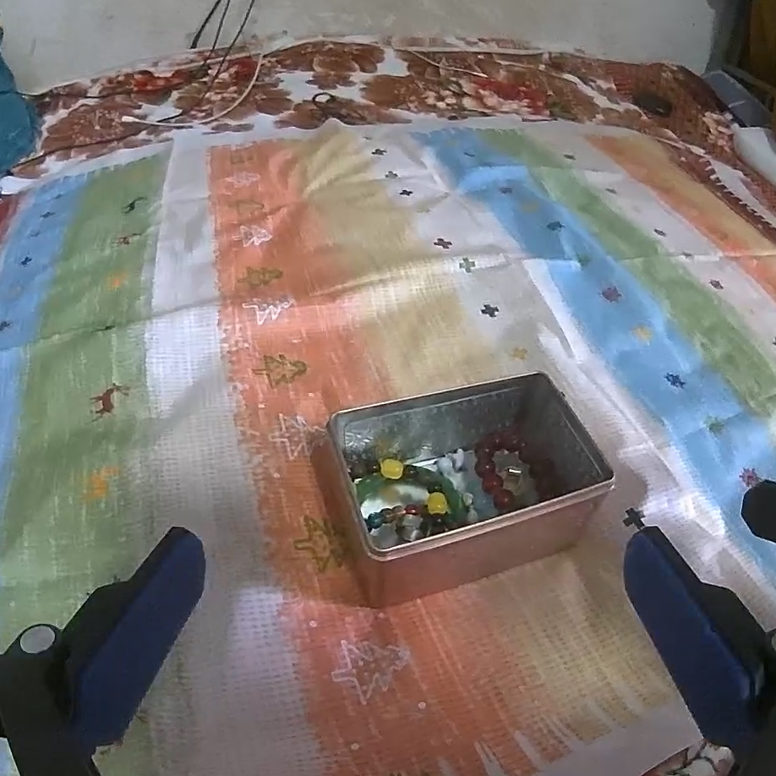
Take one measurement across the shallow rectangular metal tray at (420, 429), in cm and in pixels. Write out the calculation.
Real span ≈ 11.0 cm
Edge pixels: (440, 392), (498, 571)
Apparent span = √((498 − 440)² + (571 − 392)²) = 188 px
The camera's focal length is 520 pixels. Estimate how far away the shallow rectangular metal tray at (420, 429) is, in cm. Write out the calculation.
Distance = focal length × real span / apparent span = 520 × 11.0 / 188 = 30.4 cm
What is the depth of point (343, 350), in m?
0.41
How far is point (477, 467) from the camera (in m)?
0.33
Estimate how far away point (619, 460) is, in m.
0.34
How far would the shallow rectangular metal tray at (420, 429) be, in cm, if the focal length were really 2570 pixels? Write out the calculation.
Distance = focal length × real span / apparent span = 2570 × 11.0 / 188 = 150.4 cm
